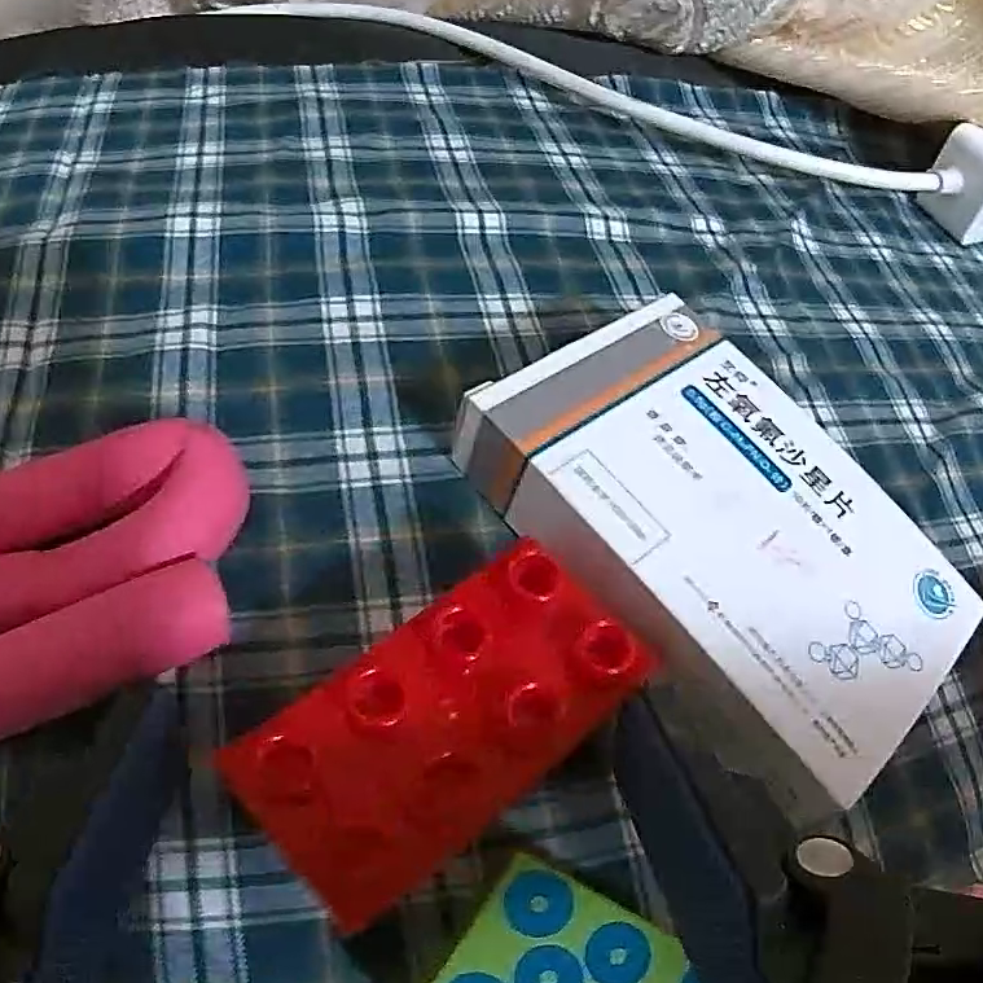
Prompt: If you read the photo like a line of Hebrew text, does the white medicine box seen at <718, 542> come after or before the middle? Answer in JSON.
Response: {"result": "before"}

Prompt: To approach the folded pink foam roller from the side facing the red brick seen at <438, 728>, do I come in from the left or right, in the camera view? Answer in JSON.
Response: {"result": "right"}

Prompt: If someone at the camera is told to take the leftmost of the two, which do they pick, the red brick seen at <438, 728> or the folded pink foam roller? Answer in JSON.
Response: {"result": "the folded pink foam roller"}

